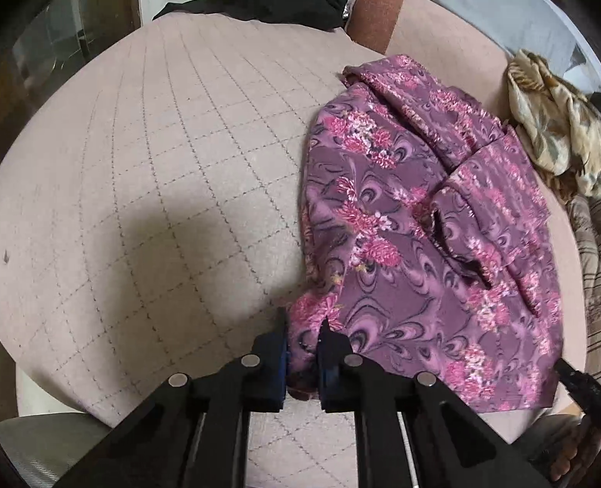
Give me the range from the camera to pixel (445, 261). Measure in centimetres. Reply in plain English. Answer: From where the picture was taken, pixel (445, 261) is about 17.8 centimetres away.
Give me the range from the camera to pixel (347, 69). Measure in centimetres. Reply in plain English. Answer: From where the picture was taken, pixel (347, 69) is about 26.3 centimetres away.
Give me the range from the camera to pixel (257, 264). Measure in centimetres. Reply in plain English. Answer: From where the picture was taken, pixel (257, 264) is about 14.8 centimetres away.
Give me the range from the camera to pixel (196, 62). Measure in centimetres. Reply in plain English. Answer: From where the picture was taken, pixel (196, 62) is about 23.0 centimetres away.
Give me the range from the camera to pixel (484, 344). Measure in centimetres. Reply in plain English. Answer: From where the picture was taken, pixel (484, 344) is about 15.0 centimetres away.
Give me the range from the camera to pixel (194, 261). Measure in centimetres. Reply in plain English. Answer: From where the picture was taken, pixel (194, 261) is about 14.1 centimetres away.
